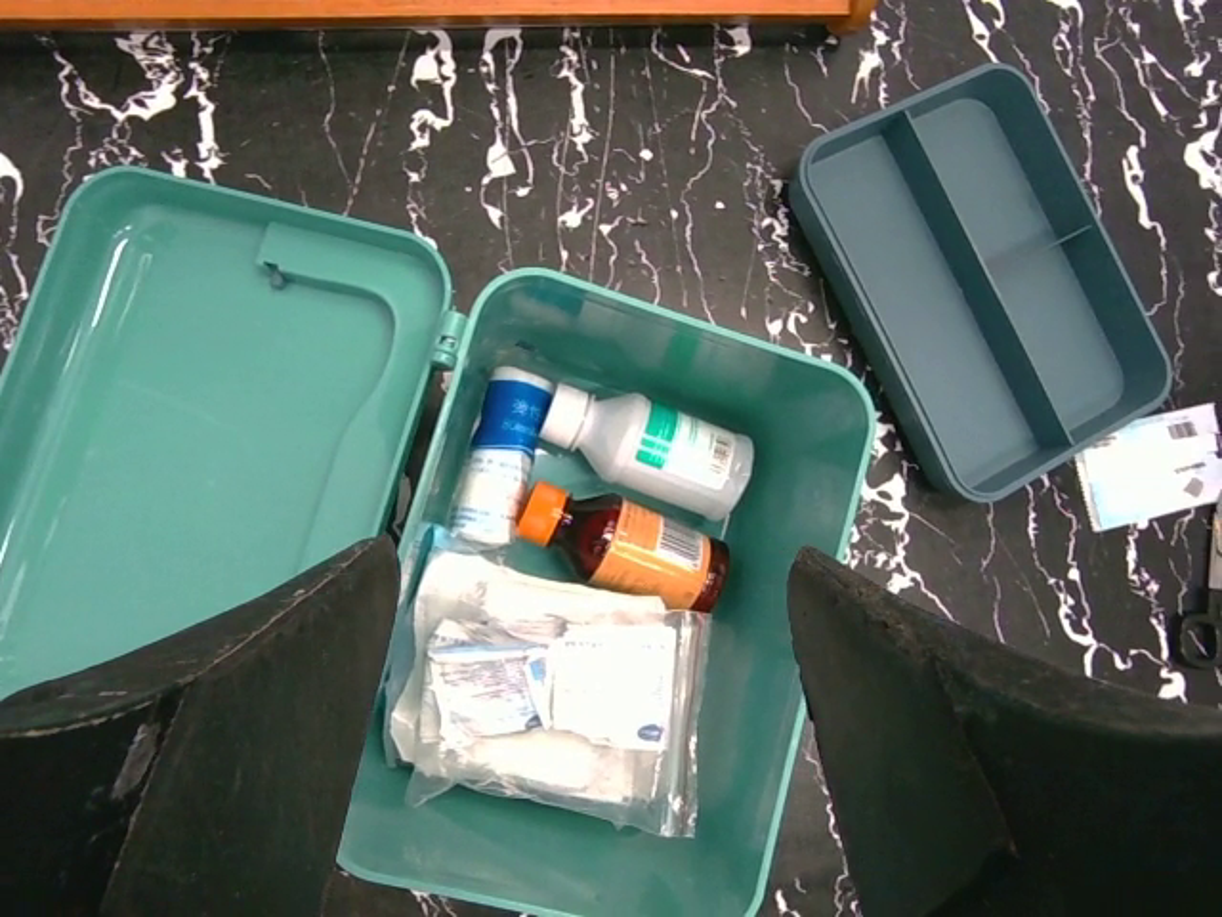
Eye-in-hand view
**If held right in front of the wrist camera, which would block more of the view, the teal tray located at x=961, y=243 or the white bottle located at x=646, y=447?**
the teal tray

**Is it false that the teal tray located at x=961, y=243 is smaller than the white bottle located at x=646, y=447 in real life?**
yes

